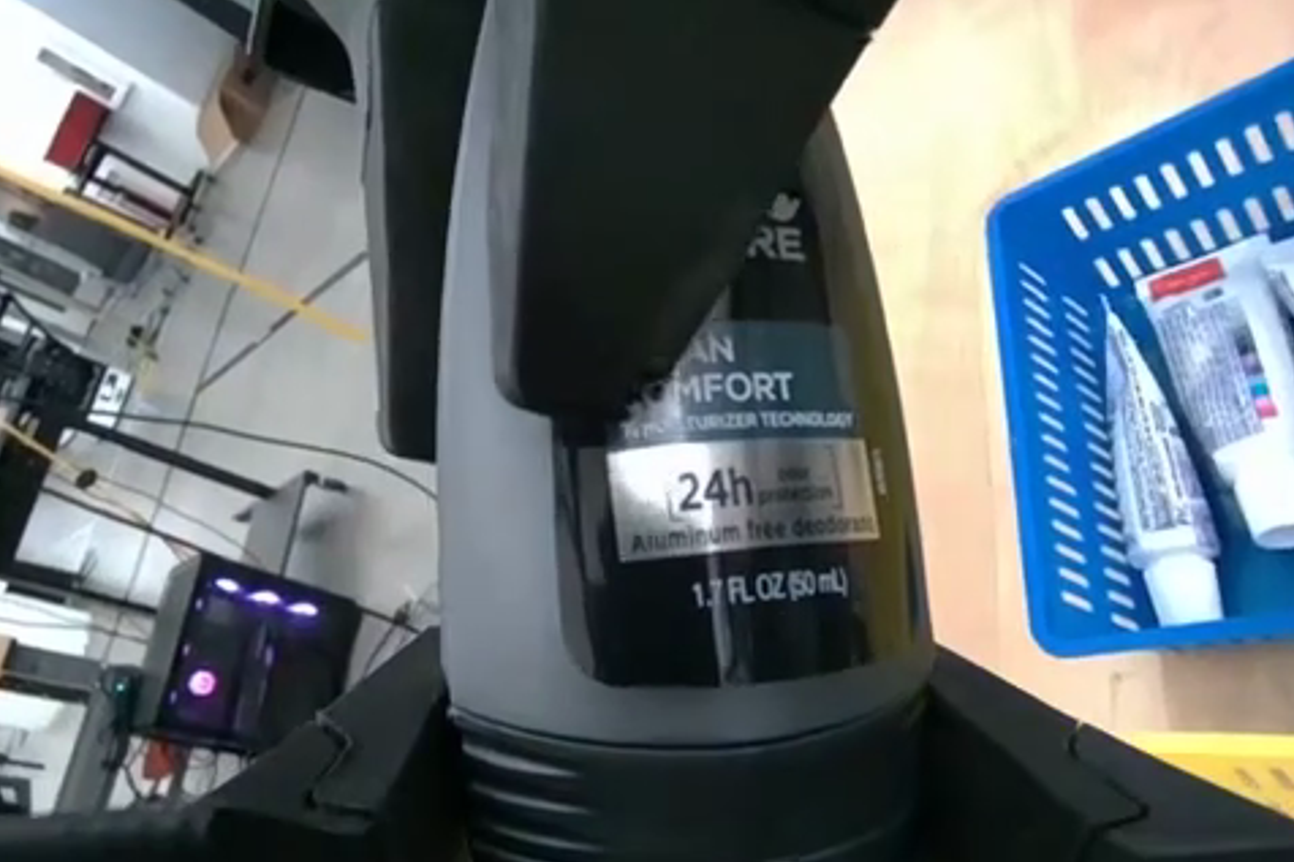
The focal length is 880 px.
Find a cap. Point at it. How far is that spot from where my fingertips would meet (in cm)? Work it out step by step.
Where the fingertips would meet: at (670, 644), depth ~ 11.0 cm
Cap: at (1273, 482), depth ~ 23.1 cm
Forward = object depth - fingertip depth = 23.1 - 11.0 = 12.1 cm
Right of the fingertips ~ 17.1 cm
Down from the fingertips ~ -2.1 cm
Distance = sqrt(forward**2 + right**2 + down**2) = sqrt(12.1**2 + 17.1**2 + (-2.1)**2) = 21.1 cm
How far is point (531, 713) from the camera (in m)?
0.068
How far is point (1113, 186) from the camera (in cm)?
27.1
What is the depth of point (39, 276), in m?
4.001
